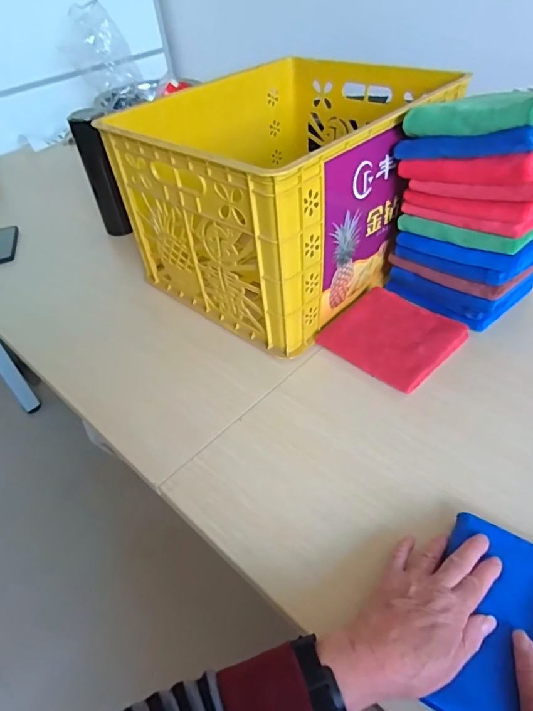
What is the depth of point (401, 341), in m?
0.659
